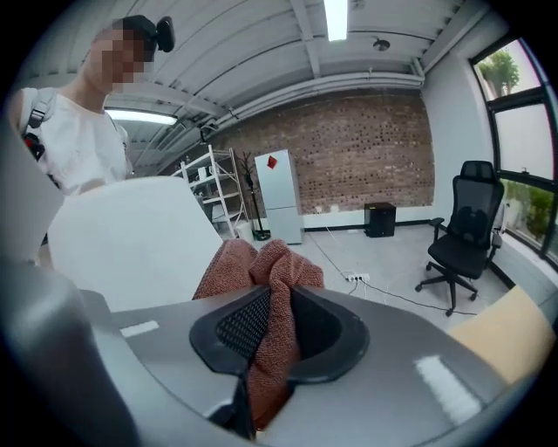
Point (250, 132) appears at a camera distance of 235 centimetres.
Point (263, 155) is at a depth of 182 centimetres.
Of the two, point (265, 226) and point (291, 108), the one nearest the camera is point (291, 108).
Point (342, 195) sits 223 centimetres from the camera.
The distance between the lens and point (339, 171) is 211 centimetres.
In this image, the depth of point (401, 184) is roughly 178 centimetres.
